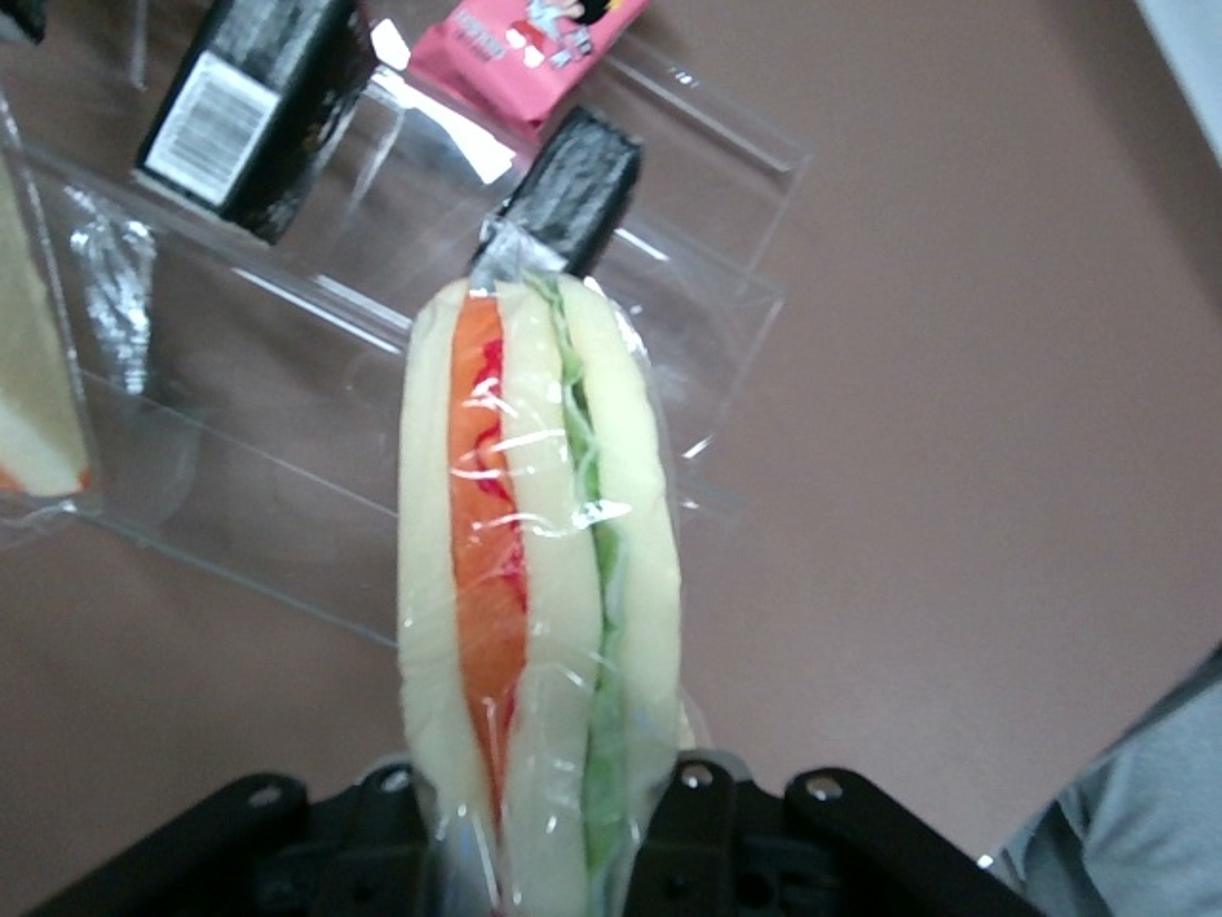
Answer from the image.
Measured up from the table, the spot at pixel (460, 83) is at 6cm.
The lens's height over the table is 35cm.
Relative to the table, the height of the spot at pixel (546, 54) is 7cm.
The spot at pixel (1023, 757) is 0cm above the table.
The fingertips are 20cm off the table.
